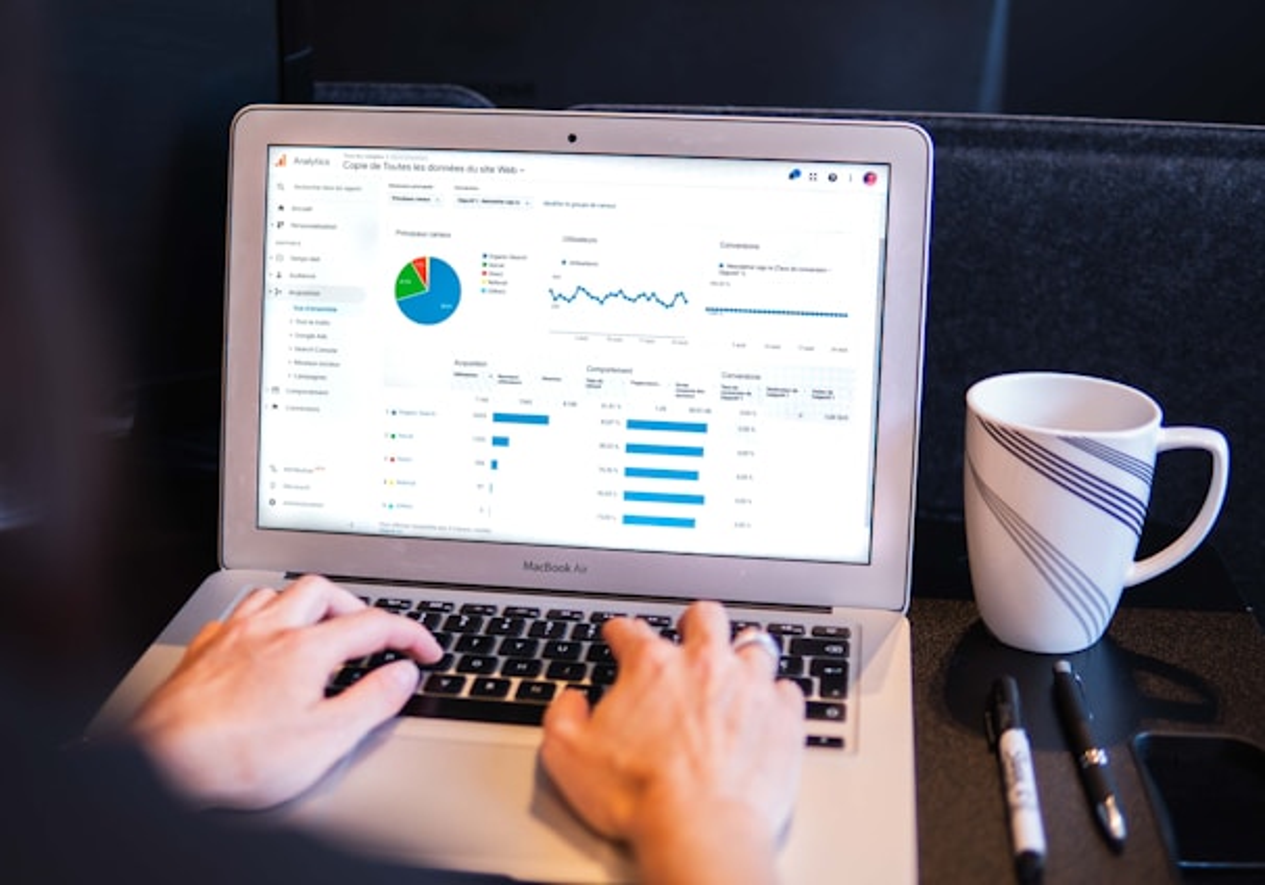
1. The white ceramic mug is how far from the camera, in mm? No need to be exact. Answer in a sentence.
The white ceramic mug sits 932 mm from the camera.
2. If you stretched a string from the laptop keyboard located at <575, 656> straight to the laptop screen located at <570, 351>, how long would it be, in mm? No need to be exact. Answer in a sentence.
The Euclidean distance from the laptop keyboard located at <575, 656> to the laptop screen located at <570, 351> measures 145 mm.
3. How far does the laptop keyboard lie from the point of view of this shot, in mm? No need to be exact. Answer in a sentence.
In this image, the depth of the laptop keyboard is roughly 944 mm.
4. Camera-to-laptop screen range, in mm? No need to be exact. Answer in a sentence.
The laptop screen is at a depth of 993 mm.
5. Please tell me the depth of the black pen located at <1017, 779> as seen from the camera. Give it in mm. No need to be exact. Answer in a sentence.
Relative to the camera, the black pen located at <1017, 779> sits at a depth of 865 mm.
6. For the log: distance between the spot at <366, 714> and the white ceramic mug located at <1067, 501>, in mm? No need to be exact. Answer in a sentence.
The Euclidean distance from the spot at <366, 714> to the white ceramic mug located at <1067, 501> measures 316 mm.
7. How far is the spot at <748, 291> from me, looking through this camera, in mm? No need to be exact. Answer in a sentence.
The range from the camera to the spot at <748, 291> is 980 mm.
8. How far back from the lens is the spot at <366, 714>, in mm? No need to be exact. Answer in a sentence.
The spot at <366, 714> is at a depth of 888 mm.
